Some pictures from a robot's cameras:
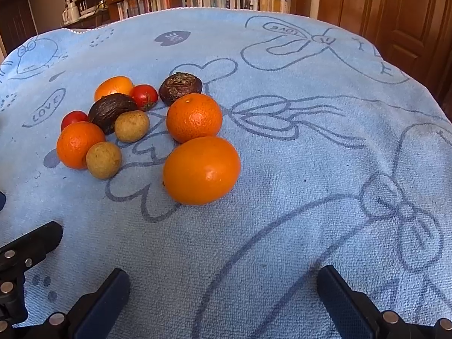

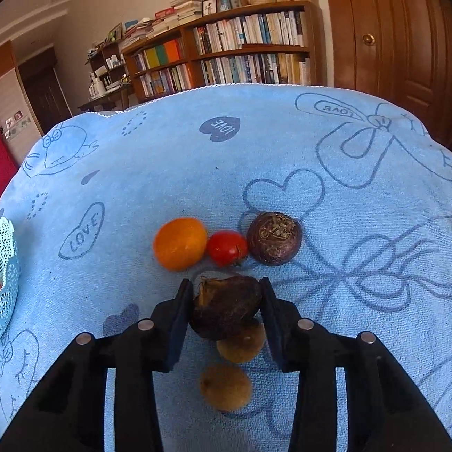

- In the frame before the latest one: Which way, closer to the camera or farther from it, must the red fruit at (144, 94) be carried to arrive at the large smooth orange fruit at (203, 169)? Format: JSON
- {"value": "closer"}
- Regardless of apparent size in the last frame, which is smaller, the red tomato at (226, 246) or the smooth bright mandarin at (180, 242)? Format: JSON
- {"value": "red tomato"}
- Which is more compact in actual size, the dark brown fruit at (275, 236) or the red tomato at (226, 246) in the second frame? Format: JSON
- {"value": "red tomato"}
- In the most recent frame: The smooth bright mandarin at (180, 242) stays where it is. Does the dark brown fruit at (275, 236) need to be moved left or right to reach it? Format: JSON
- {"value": "left"}
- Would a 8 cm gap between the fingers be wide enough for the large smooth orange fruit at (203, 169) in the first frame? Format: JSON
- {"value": true}
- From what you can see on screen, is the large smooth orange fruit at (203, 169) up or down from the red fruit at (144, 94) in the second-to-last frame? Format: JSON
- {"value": "down"}
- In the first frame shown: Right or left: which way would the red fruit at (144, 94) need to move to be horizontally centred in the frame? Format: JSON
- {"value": "right"}
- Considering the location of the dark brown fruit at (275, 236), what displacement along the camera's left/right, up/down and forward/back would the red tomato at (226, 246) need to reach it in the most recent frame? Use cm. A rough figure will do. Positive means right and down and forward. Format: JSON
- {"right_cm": 3, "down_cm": -1, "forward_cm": 0}
